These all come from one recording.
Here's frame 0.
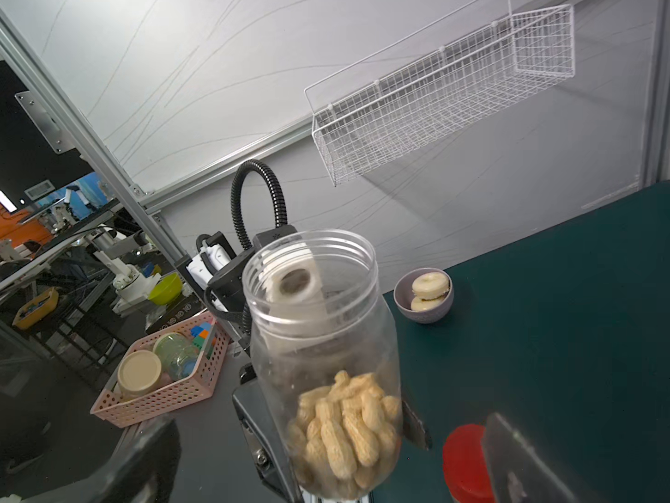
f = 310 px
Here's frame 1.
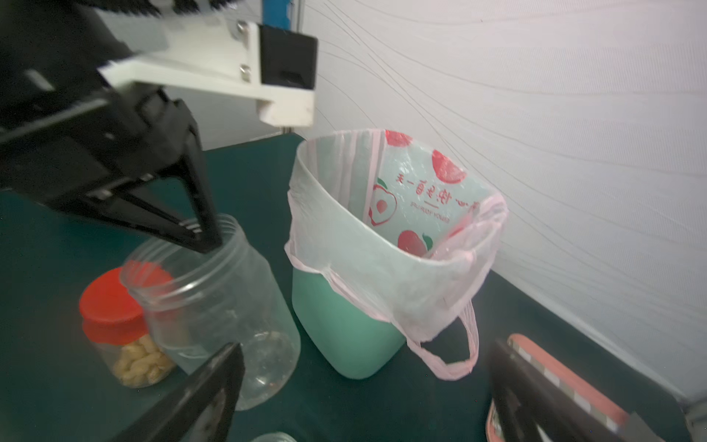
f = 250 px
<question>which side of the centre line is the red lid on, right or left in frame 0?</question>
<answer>Right.</answer>
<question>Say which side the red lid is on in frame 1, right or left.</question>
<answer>Left.</answer>
